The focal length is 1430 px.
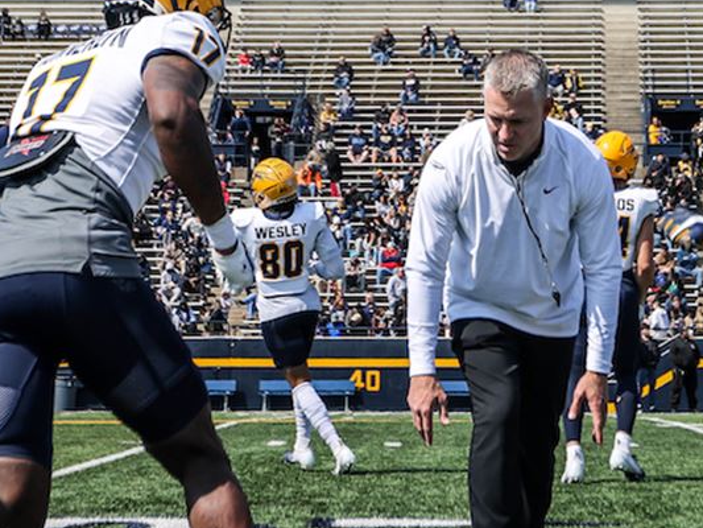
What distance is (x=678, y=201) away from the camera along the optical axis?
2686cm

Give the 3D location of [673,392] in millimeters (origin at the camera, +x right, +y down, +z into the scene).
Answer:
(4829, 1937, 21256)

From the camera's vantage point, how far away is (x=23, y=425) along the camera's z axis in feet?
11.8

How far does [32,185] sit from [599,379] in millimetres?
2055

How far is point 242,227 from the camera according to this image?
9.60 metres

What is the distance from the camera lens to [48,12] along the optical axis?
37.7m

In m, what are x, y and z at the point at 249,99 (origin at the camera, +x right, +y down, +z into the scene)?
(-2.29, -3.74, 32.93)

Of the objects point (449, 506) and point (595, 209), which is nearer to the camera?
point (595, 209)

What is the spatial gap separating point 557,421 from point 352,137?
2690cm

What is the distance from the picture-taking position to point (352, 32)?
3653cm

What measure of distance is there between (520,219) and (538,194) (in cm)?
10

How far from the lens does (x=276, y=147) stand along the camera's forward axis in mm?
31079

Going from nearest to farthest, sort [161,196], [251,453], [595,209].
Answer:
[595,209] → [251,453] → [161,196]

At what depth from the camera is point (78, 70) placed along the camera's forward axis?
3.83 meters

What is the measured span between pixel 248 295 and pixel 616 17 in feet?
52.5

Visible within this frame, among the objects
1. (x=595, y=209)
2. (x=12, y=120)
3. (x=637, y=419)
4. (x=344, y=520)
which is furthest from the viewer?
(x=637, y=419)

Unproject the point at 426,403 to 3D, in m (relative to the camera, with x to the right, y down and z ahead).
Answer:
(0.24, 0.44, 4.54)

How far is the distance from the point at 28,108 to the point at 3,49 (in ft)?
110

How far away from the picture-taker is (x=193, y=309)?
25712mm

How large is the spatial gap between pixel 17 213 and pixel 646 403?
19.0 m

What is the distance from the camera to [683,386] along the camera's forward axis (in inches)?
843

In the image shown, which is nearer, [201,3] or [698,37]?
[201,3]

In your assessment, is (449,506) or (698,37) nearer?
(449,506)
